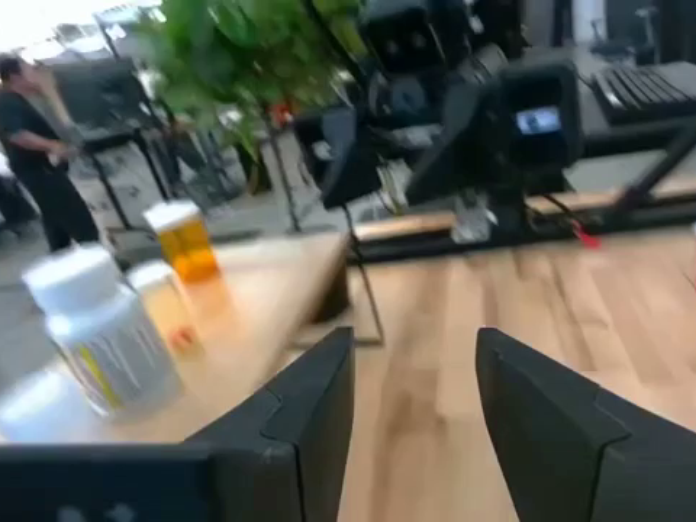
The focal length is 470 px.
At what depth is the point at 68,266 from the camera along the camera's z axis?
0.266m

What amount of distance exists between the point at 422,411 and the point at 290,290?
6.61 inches

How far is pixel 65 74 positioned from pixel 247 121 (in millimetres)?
3797

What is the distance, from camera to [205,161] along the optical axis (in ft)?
14.948

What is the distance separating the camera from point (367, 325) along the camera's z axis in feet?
1.904

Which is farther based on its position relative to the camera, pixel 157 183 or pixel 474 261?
pixel 157 183

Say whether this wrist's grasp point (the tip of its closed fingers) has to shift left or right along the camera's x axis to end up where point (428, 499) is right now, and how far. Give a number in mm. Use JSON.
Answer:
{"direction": "right", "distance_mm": 44}

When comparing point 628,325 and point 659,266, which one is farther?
point 659,266

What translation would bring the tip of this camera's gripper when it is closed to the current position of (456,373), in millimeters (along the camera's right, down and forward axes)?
(92, 92, 353)

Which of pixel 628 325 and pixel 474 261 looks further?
pixel 474 261

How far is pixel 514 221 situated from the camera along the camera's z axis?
2.199 feet

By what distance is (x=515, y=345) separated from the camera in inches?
3.63

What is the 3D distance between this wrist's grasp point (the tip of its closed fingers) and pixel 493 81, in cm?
19.0

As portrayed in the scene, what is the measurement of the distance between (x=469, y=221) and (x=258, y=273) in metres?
0.408

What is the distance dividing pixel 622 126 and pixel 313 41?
2.208ft

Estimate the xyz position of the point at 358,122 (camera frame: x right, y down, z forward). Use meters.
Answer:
(0.007, -0.087, 0.297)

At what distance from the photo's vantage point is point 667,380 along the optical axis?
382mm

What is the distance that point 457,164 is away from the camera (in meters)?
0.249

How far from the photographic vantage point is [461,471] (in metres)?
0.358

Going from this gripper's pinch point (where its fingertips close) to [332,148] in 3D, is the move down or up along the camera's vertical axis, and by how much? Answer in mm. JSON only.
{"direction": "up", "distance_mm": 91}

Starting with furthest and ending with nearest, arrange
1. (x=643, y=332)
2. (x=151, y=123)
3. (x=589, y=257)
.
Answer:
1. (x=151, y=123)
2. (x=589, y=257)
3. (x=643, y=332)

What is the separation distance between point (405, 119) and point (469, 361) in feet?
0.903

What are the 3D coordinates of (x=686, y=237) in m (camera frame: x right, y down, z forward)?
(0.432, -0.031, 0.571)

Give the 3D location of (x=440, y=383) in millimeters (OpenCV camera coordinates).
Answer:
(90, 120, 454)

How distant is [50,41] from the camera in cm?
496.5

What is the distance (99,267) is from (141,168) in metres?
4.632

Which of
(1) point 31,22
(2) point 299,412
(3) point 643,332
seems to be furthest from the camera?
(1) point 31,22
